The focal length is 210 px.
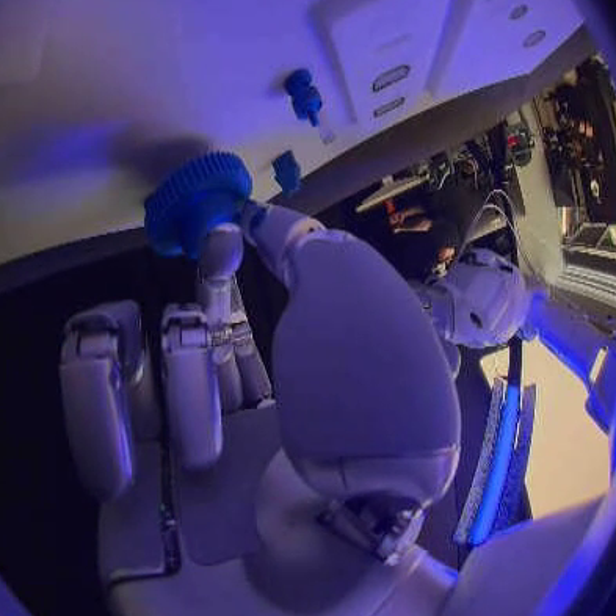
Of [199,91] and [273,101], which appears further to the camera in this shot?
[273,101]

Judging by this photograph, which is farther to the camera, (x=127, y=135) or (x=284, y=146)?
(x=284, y=146)

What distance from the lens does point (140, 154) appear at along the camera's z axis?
0.065 metres

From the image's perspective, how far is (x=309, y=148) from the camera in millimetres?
156

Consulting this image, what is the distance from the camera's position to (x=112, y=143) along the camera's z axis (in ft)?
0.158

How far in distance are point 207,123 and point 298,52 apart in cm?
4.8

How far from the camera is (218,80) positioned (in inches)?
2.20

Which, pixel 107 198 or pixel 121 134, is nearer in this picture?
pixel 121 134

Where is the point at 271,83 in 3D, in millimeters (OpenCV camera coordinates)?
(-13, -79, 71)

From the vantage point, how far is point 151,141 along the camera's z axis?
0.063 m

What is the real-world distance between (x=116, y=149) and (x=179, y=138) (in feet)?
0.098

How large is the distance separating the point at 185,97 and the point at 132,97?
21 mm

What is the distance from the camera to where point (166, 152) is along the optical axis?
0.248 ft

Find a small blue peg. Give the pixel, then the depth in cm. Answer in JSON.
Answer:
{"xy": [306, 96], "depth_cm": 7.5}

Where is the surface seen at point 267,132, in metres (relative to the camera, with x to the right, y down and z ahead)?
(-0.022, -0.084, 0.107)

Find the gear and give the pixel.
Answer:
(195,204)

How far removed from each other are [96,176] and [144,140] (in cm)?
2.8

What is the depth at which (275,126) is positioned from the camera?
4.14 inches

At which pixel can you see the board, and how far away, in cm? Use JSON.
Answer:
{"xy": [220, 49], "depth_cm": 4.4}

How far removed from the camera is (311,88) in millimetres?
75
